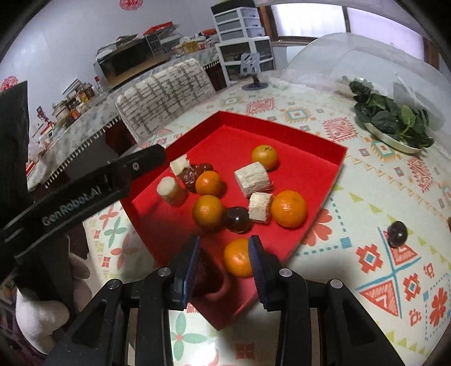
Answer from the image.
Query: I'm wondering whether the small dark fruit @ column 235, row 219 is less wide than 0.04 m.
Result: Yep
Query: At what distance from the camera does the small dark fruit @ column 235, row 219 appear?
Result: 0.165 m
